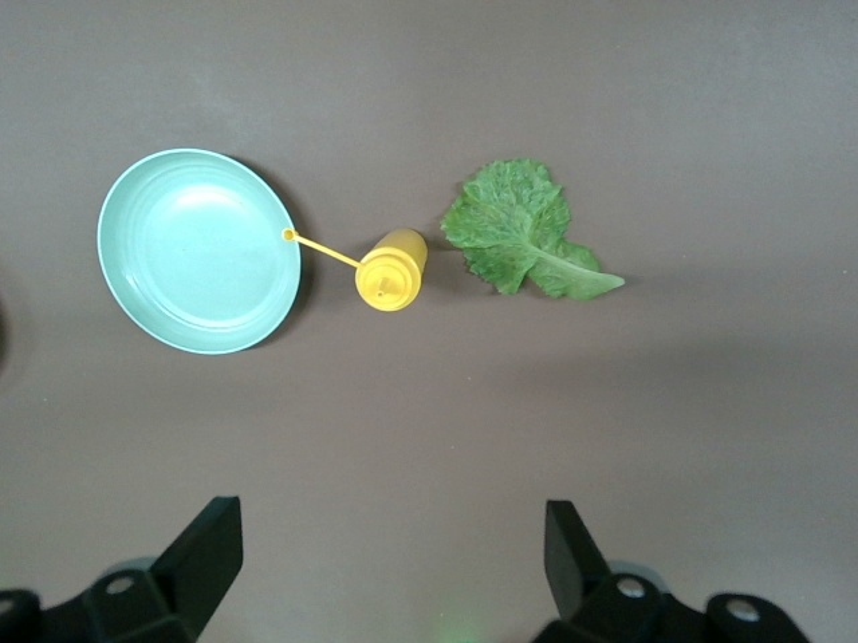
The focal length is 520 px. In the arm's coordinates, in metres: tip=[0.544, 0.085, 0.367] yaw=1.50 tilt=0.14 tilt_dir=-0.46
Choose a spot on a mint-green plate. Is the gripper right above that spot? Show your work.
Mint-green plate: at (200, 252)
Where the gripper would land: (437, 293)
Gap right in the image ≈ -0.237 m
Gap up in the image ≈ 0.044 m
Image right, in the arm's axes = (cos(yaw), sin(yaw)) = (cos(1.50), sin(1.50)) = (0.071, 0.997)
Image up, in the arm's axes = (-sin(yaw), cos(yaw)) = (-0.997, 0.071)
Move = gap right × image right + gap up × image up = -0.237 × (0.071, 0.997) + 0.044 × (-0.997, 0.071) = (-0.061, -0.233) m
Target = tip + move = (0.544, 0.085) + (-0.061, -0.233) = (0.483, -0.148) m
Length of the move = √((-0.061)² + (-0.233)²) = 0.241 m
Lined up (within 0.02 m)? 0.241 ≥ 0.02, so no
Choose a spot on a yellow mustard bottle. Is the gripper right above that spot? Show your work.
Yellow mustard bottle: at (393, 268)
Where the gripper would land: (437, 293)
Gap right in the image ≈ -0.025 m
Gap up in the image ≈ 0.046 m
Image right, in the arm's axes = (cos(yaw), sin(yaw)) = (cos(1.50), sin(1.50)) = (0.071, 0.997)
Image up, in the arm's axes = (-sin(yaw), cos(yaw)) = (-0.997, 0.071)
Move = gap right × image right + gap up × image up = -0.025 × (0.071, 0.997) + 0.046 × (-0.997, 0.071) = (-0.048, -0.022) m
Target = tip + move = (0.544, 0.085) + (-0.048, -0.022) = (0.496, 0.063) m
Length of the move = √((-0.048)² + (-0.022)²) = 0.053 m
Lined up (within 0.02 m)? 0.053 ≥ 0.02, so no
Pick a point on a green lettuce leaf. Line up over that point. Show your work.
Green lettuce leaf: at (516, 228)
Where the gripper would land: (437, 293)
Gap right in the image ≈ 0.076 m
Gap up in the image ≈ 0.066 m
Image right, in the arm's axes = (cos(yaw), sin(yaw)) = (cos(1.50), sin(1.50)) = (0.071, 0.997)
Image up, in the arm's axes = (-sin(yaw), cos(yaw)) = (-0.997, 0.071)
Move = gap right × image right + gap up × image up = 0.076 × (0.071, 0.997) + 0.066 × (-0.997, 0.071) = (-0.060, 0.080) m
Target = tip + move = (0.544, 0.085) + (-0.060, 0.080) = (0.484, 0.165) m
Length of the move = √((-0.060)² + 0.080²) = 0.100 m
Lined up before moving (within 0.02 m)? 0.100 ≥ 0.02, so no
